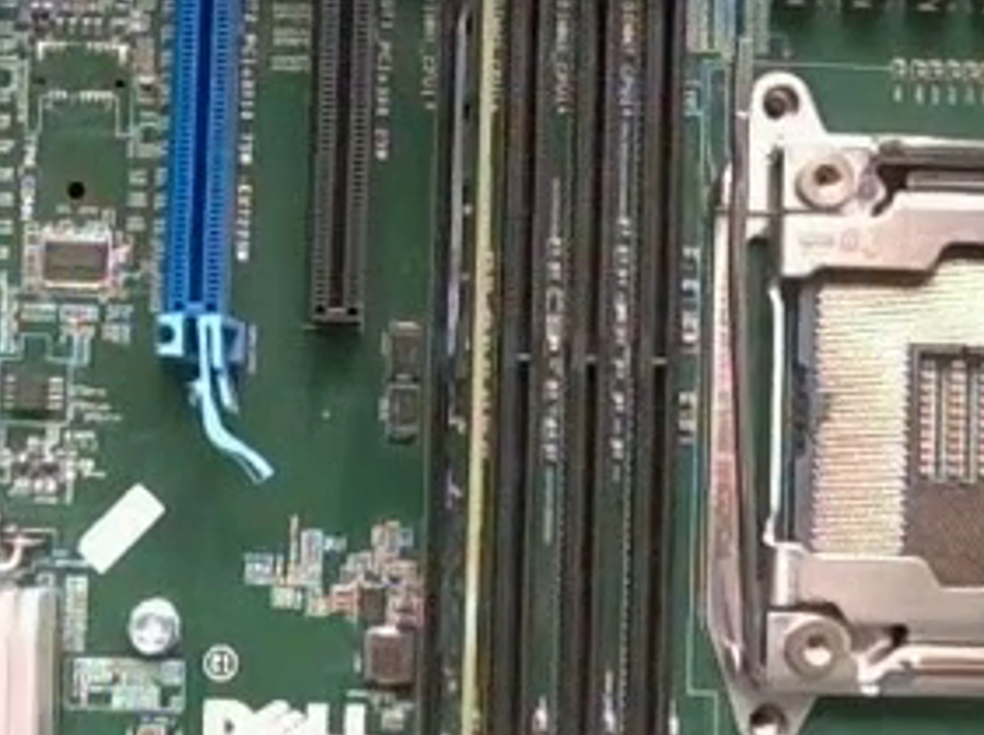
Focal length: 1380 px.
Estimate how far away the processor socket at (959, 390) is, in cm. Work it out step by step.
Actual size: about 8.4 cm
Endpoints: (959, 141), (959, 698)
Size in the image = 698 - 141 = 557 px
Distance = focal length * actual size / size in the image = 1380 * 8.4 / 557 = 20.8 cm
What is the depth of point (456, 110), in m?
0.210
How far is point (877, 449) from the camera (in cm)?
20.8
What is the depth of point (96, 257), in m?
0.209
